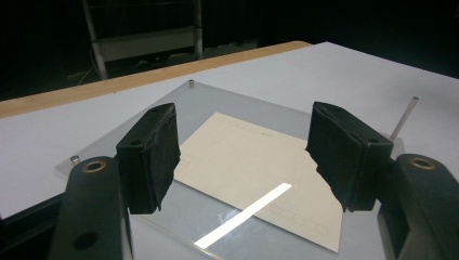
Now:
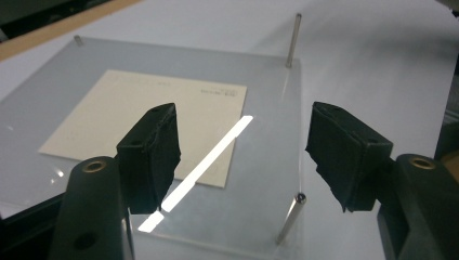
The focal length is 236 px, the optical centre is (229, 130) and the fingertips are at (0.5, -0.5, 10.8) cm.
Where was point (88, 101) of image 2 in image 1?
[197, 135]
